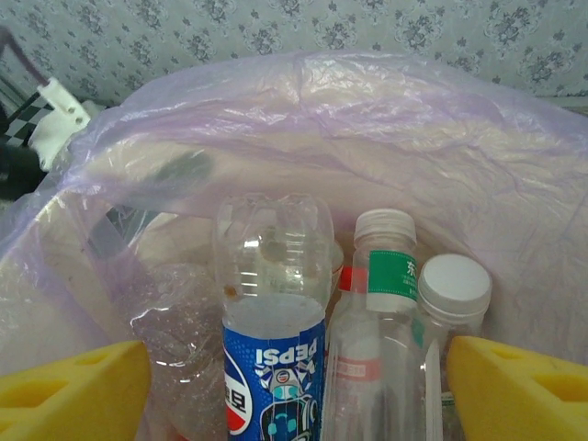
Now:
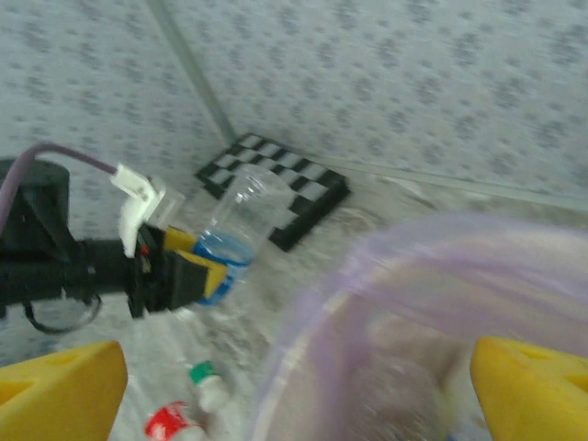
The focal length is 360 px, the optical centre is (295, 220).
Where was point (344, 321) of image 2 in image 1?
[69, 229]
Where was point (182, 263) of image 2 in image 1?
out of view
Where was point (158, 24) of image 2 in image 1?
out of view
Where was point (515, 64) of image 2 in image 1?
out of view
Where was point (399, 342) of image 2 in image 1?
[167, 244]
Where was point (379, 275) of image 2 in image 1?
[96, 161]
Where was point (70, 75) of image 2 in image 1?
out of view
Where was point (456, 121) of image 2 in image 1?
[254, 37]
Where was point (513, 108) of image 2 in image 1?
[299, 14]
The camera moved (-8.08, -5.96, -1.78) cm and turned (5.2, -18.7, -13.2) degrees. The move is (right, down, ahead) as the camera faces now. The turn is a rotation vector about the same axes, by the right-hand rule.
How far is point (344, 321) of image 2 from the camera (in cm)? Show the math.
Same point in image 1: (69, 229)
Lens distortion: small
With the camera's turn undone = (69, 229) rotated by (-5.2, 18.7, 13.2) degrees = (208, 226)
Parallax in x = 208 - 344 = -136 px
Pixels from centre = 208 - 295 = -87 px
Depth = (focal length × move right - pixels from centre × move ahead) / parallax = (360 × (-8.08) - (-87) × (-1.78)) / (-136) = (-2908.8 - 154.86) / (-136) = -3063.66 / (-136) = 22.5 cm
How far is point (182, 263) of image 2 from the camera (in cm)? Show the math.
Same point in image 1: out of view, so can't triangulate
Depth by eye ≈ 34.4 cm
